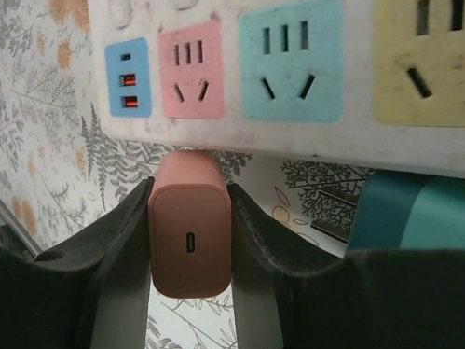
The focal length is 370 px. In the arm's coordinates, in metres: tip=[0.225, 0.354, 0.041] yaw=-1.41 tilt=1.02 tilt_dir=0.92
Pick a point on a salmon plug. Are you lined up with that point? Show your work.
Salmon plug: pixel (190, 239)
Spot straight below the gripper: (237, 178)
Error right in the picture ≈ 0.025 m (measured parallel to the ground, though from here the point appears left of the landing spot)
Error up in the picture ≈ -0.005 m
Picture right, in the arm's axes = (cos(yaw), sin(yaw)) = (cos(-1.41), sin(-1.41)) = (0.160, -0.987)
Picture up, in the arm's axes = (-sin(yaw), cos(yaw)) = (0.987, 0.160)
Move = error right × picture right + error up × picture up = 0.025 × (0.160, -0.987) + (-0.005) × (0.987, 0.160) = (-0.001, -0.025) m
Goal = tip + move = (0.225, 0.354) + (-0.001, -0.025) = (0.224, 0.329) m
Distance to move = √((-0.001)² + (-0.025)²) = 0.025 m
Lined up (within 0.02 m)? 0.025 ≥ 0.02, so no
